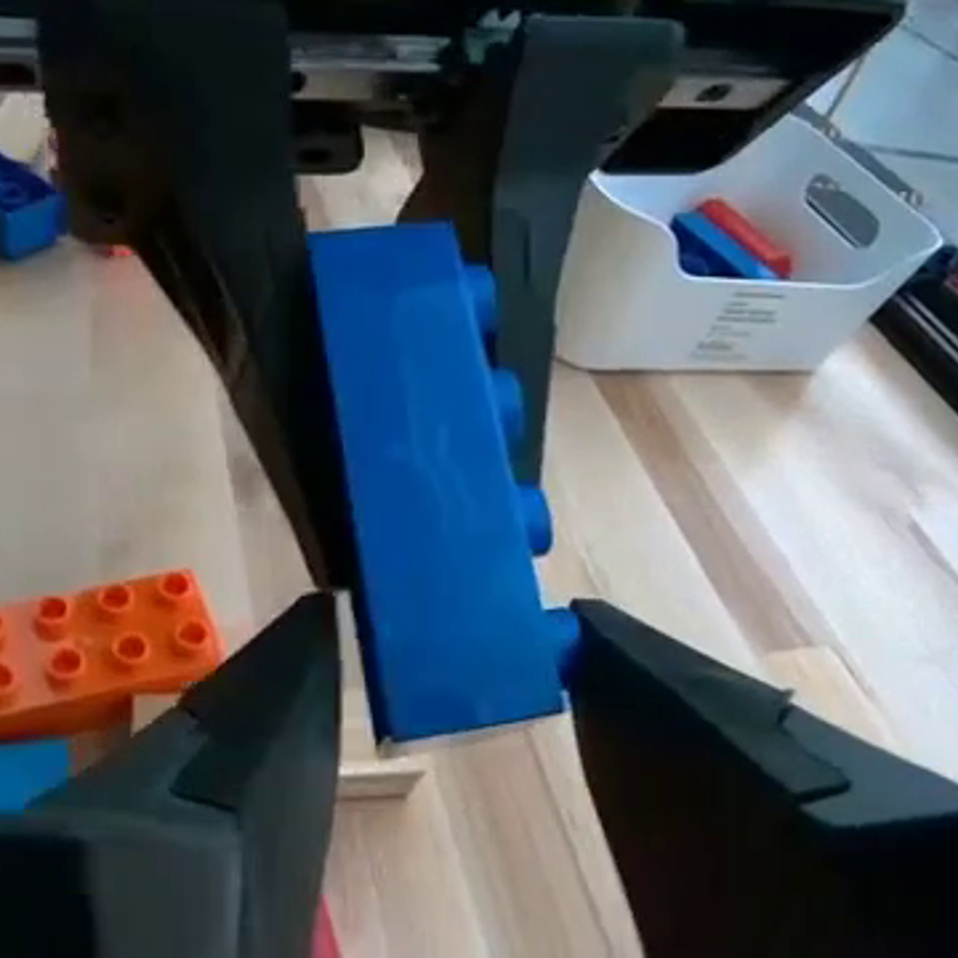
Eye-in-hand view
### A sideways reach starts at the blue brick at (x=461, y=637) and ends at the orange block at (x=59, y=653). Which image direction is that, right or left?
left

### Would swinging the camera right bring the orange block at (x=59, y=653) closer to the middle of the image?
no

